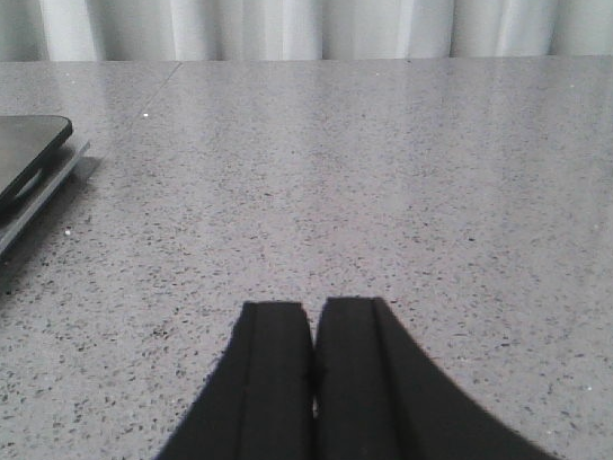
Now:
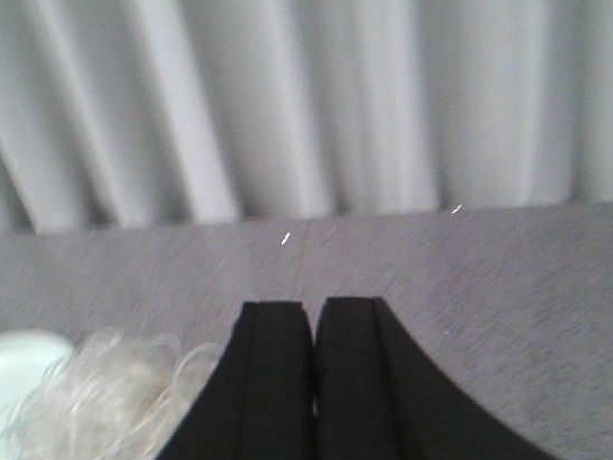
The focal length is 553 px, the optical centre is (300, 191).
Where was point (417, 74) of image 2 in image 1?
out of view
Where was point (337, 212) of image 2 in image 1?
[214, 60]
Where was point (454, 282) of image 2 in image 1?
[327, 94]
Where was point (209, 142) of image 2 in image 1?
out of view
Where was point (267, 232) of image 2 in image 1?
[133, 67]
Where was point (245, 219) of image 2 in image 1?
[110, 61]
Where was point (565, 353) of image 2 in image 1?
[430, 128]
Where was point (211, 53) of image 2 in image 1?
out of view
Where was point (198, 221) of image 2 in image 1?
[55, 62]
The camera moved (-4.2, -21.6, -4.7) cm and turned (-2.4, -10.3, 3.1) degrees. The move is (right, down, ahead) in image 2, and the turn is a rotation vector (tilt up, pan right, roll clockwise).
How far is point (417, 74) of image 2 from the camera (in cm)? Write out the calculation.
Match in image 1: out of view, so can't triangulate
Estimated depth ≈ 61.7 cm
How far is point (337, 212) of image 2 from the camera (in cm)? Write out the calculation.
Match in image 1: (214, 60)
Lens distortion: small
With the camera's turn undone = (214, 60) rotated by (2.4, 10.3, -3.1) degrees = (306, 39)
Shift in y = 39 − 212 = -173 px
Pixels from centre = 39 − 191 = -152 px
Depth = (focal length × move down − pixels from centre × move ahead) ÷ shift = (553 × (-21.6) − (-152) × (-4.7)) ÷ (-173) = (-11944.8 − 714.4) ÷ (-173) = -12659.2 ÷ (-173) = 73.2 cm
